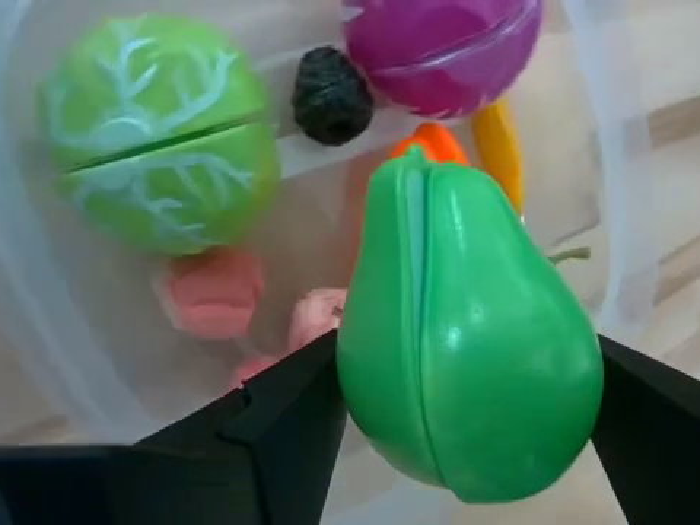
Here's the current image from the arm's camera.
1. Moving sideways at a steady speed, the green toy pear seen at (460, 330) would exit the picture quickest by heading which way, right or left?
right
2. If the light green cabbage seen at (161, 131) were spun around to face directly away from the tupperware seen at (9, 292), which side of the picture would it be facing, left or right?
right
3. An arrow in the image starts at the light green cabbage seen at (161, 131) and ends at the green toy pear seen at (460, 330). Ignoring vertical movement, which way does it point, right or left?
right
